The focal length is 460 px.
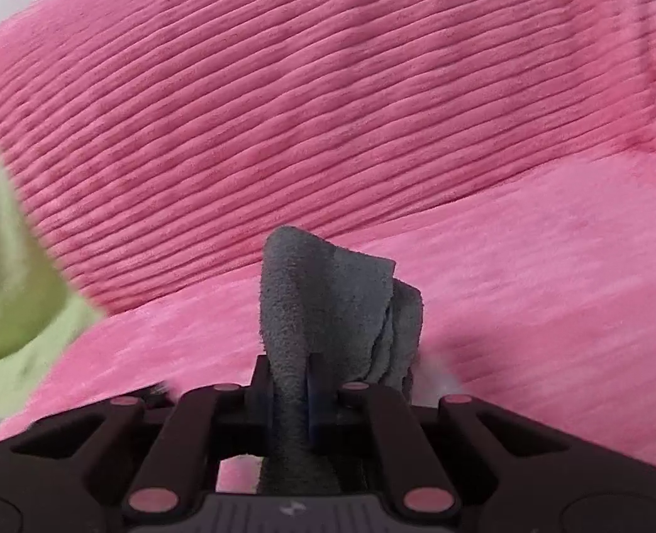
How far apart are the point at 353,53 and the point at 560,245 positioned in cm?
27.0

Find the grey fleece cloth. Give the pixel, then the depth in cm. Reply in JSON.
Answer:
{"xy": [333, 304], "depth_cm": 14.9}

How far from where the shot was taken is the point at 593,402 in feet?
0.677

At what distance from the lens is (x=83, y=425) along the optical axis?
0.074 metres

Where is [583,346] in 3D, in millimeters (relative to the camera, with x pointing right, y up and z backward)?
(150, -47, -244)

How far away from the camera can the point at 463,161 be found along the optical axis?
477 mm

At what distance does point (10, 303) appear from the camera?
0.602 metres

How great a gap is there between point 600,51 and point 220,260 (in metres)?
0.500

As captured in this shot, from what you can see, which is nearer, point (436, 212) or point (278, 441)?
point (278, 441)

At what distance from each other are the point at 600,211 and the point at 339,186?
0.868ft

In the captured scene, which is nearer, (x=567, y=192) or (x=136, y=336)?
(x=567, y=192)

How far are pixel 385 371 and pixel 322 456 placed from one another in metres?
0.062

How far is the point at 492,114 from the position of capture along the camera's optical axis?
1.511ft

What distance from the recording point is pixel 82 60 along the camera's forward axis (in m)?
0.441

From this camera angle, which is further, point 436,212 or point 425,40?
point 436,212

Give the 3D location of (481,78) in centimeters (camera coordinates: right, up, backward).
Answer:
(16.4, 19.4, -44.8)

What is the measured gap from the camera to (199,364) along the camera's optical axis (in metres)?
0.387

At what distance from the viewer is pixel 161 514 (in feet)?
0.170
